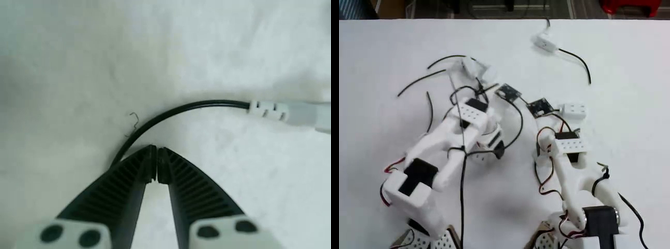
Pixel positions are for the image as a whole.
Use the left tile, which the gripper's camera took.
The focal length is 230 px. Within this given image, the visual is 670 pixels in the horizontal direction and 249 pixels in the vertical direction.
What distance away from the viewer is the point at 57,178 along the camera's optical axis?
0.129 meters

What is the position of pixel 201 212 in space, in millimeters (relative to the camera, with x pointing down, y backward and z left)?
(31, -83, -11)

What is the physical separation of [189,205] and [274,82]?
72 millimetres

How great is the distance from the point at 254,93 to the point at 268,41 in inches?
0.95

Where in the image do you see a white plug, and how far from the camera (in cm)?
(302, 112), 10.2 cm

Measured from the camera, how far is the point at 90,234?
0.070 metres

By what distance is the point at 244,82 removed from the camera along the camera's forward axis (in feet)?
0.373

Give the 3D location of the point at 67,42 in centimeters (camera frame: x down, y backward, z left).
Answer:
(-3.8, -10.8, 4.7)

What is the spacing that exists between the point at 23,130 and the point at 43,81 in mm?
29

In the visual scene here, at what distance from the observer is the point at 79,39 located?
0.107 meters

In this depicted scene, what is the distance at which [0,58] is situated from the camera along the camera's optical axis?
0.109 metres

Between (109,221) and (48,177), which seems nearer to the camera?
(109,221)

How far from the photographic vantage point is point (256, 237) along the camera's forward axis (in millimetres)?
71

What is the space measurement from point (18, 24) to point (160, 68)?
2.64 inches

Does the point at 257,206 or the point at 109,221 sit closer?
the point at 109,221

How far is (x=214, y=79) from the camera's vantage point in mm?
113

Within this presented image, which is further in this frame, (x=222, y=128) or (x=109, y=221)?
(x=222, y=128)

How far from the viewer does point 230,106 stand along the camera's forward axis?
11.6 centimetres
